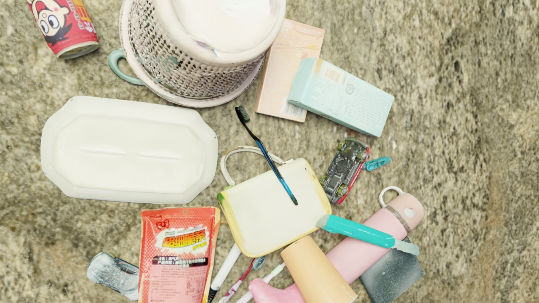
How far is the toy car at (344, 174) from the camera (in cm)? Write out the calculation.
Opposite edges: (361, 140), (329, 201)
Actual span across the view ≈ 11.9 cm
Span in the image = √((361 - 329)² + (201 - 140)²) = 69 px
Focal length ≈ 390 px
Distance from the camera = focal length · actual span / span in the image = 390 · 11.9 / 69 = 67.3 cm
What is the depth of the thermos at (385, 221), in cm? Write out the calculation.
Opposite edges: (413, 196), (338, 271)
Actual span across the view ≈ 19.1 cm
Span in the image = √((413 - 338)² + (271 - 196)²) = 106 px
Distance from the camera = focal length · actual span / span in the image = 390 · 19.1 / 106 = 70.3 cm
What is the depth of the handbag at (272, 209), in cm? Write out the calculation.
Opposite edges: (240, 146), (286, 245)
Actual span across the view ≈ 18.3 cm
Span in the image = √((286 - 240)² + (245 - 146)²) = 109 px
Distance from the camera = focal length · actual span / span in the image = 390 · 18.3 / 109 = 65.5 cm
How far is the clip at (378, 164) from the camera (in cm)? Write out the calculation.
Opposite edges: (362, 168), (390, 159)
Actual span across the view ≈ 5.4 cm
Span in the image = √((390 - 362)² + (168 - 159)²) = 29 px
Distance from the camera = focal length · actual span / span in the image = 390 · 5.4 / 29 = 72.6 cm
